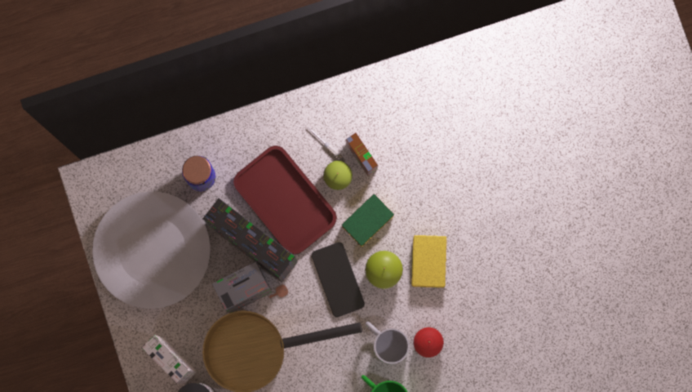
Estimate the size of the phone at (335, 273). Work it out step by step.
Real size ~ 14.8 cm
Edge pixels: (326, 247), (350, 312)
Apparent size = sqrt((350 - 326)**2 + (312 - 247)**2) = 69 px
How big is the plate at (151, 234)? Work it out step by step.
Real size ~ 24.8 cm
Edge pixels: (151, 192), (151, 308)
Apparent size = 308 - 192 = 116 px
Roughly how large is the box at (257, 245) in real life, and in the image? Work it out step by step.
Real size ~ 20.6 cm
Edge pixels: (210, 209), (290, 270)
Apparent size = sqrt((290 - 210)**2 + (270 - 209)**2) = 101 px
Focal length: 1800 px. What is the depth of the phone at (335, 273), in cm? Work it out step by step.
Distance = focal length * real size / apparent size = 1800 * 14.8 / 69 = 386.1 cm
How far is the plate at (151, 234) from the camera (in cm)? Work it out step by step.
Distance = focal length * real size / apparent size = 1800 * 24.8 / 116 = 384.8 cm
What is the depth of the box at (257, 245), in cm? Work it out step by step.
Distance = focal length * real size / apparent size = 1800 * 20.6 / 101 = 367.1 cm
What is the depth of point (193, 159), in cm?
376.1
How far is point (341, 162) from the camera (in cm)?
384.5
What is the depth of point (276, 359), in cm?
384.1
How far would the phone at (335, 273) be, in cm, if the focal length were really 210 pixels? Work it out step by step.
Distance = focal length * real size / apparent size = 210 * 14.8 / 69 = 45.0 cm
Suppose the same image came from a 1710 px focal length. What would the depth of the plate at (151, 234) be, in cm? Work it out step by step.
Distance = focal length * real size / apparent size = 1710 * 24.8 / 116 = 365.6 cm
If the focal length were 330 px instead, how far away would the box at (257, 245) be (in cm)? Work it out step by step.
Distance = focal length * real size / apparent size = 330 * 20.6 / 101 = 67.3 cm
